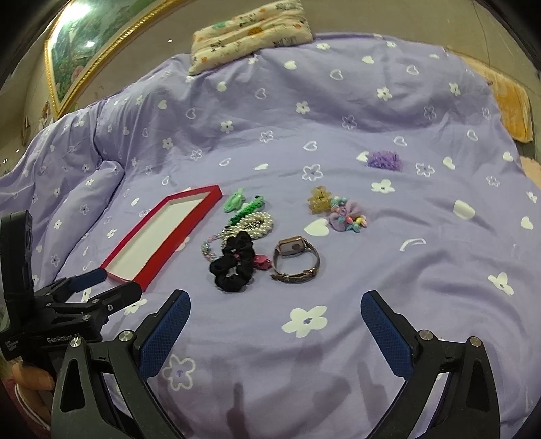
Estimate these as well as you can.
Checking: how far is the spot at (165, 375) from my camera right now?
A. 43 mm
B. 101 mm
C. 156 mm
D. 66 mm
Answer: C
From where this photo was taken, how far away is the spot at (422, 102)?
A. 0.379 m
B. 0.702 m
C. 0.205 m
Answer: A
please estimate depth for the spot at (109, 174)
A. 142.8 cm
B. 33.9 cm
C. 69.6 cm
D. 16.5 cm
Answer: C
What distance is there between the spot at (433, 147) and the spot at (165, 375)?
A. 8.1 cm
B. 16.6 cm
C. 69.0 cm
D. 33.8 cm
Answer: C
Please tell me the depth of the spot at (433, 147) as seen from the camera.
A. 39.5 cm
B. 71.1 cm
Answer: A
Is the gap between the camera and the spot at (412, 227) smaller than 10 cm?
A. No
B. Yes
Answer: A
